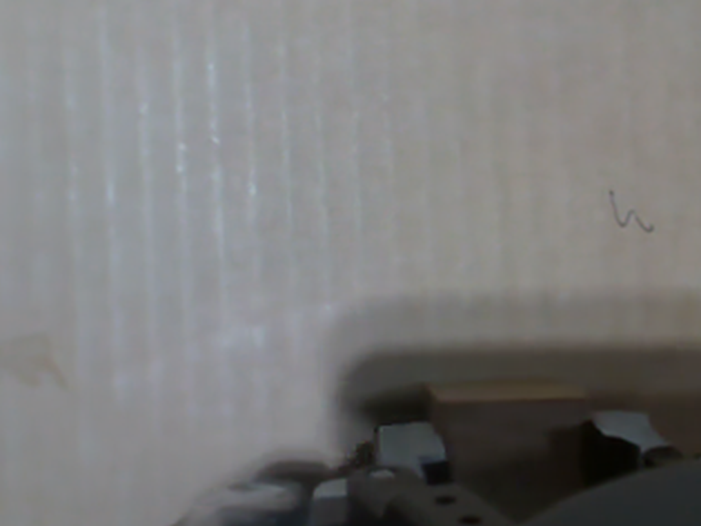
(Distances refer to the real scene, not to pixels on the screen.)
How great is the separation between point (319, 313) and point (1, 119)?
0.274 ft

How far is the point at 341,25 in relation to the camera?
22.9cm

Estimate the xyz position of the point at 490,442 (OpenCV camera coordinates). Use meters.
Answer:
(0.025, 0.032, 0.180)

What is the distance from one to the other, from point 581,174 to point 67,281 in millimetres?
120

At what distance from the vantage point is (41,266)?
224mm

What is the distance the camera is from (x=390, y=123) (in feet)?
0.76

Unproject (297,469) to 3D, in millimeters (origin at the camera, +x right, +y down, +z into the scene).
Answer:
(-12, 47, 230)

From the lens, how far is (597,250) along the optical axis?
23.5 centimetres

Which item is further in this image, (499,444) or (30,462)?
(30,462)

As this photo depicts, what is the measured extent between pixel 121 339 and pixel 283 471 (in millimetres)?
47

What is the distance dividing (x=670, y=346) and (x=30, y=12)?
0.17 m

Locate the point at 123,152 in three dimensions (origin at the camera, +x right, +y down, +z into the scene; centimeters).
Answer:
(-5.1, -2.5, 22.6)

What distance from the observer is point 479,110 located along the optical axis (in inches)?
9.14

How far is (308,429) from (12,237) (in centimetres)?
7.9

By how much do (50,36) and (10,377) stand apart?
77 millimetres

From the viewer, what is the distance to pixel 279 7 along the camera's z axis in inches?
8.99

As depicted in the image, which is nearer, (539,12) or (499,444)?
(499,444)

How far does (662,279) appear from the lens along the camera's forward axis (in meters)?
0.24

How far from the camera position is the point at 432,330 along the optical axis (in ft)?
0.76

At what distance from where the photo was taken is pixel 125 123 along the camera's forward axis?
0.740 feet

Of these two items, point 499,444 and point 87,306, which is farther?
point 87,306
